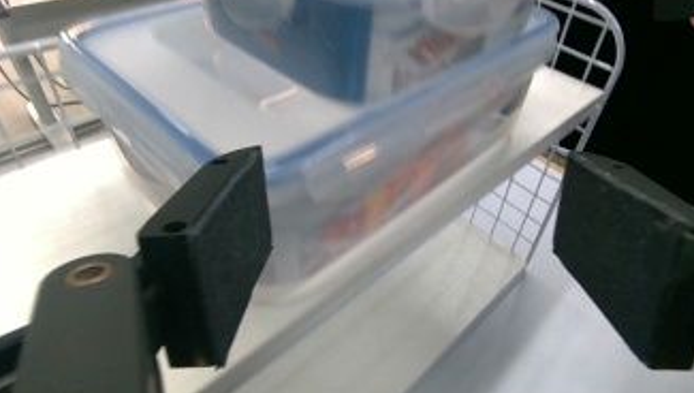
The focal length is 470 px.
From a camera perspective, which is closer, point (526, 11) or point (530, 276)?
point (526, 11)

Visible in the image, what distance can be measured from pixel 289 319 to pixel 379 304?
0.236 m

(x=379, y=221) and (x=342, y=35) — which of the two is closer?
(x=342, y=35)

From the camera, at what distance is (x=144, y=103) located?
149mm

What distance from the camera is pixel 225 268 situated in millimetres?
84

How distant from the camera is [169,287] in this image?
76 mm

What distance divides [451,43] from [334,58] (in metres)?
0.049

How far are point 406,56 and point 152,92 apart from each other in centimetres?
8.2

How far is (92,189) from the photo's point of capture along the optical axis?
21.9cm

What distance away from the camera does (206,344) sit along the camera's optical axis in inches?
3.14

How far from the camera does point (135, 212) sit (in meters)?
0.208

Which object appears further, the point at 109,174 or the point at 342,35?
the point at 109,174

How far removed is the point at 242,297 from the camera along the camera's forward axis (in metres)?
0.093

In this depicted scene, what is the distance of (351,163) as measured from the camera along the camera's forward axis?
144 mm

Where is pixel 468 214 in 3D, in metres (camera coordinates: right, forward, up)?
(0.129, 0.481, -0.019)

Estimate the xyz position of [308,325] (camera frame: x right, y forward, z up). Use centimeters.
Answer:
(-1.4, 17.4, -4.8)

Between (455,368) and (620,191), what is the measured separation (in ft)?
1.042

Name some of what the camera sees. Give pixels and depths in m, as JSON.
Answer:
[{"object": "small container", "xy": [379, 9], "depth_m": 0.130}]
